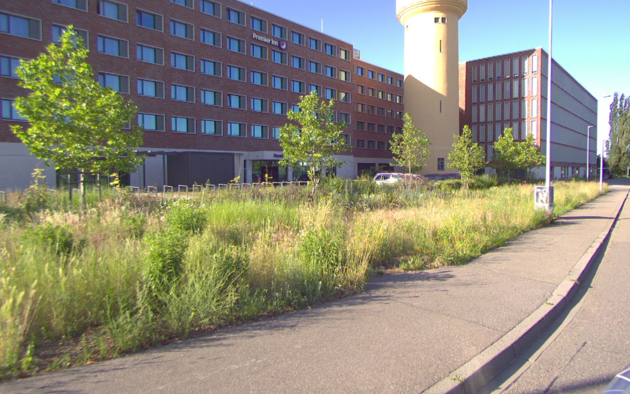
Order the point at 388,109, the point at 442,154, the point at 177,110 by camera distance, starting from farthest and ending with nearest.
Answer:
the point at 388,109, the point at 442,154, the point at 177,110

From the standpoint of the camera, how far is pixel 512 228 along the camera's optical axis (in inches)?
415

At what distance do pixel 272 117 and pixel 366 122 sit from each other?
25.7 metres

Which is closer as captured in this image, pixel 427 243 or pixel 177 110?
pixel 427 243

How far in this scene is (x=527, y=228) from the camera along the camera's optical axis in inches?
458

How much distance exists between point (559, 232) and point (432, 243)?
520 centimetres

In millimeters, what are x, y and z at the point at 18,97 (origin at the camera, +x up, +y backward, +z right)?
(2561, -10436, -7971)

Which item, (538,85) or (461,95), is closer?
(538,85)

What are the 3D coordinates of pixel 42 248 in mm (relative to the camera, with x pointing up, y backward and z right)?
(-528, -4170, -2885)

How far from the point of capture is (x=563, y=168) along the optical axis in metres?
74.5

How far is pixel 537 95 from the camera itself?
62617 mm

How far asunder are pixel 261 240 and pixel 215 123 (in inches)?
1453

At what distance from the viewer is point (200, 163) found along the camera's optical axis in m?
31.9

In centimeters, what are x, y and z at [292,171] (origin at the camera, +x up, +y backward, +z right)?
(309, -4984, -282)

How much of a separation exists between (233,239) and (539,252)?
6.07 metres

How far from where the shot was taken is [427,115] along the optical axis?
59.6 m

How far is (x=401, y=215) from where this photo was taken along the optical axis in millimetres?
10619

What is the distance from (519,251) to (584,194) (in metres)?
21.5

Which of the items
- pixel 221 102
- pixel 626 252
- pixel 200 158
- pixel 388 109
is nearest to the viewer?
pixel 626 252

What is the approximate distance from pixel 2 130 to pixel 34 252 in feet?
102

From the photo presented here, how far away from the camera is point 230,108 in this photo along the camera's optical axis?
42.6 meters

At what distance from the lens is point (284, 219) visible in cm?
810

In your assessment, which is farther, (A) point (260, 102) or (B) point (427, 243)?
(A) point (260, 102)
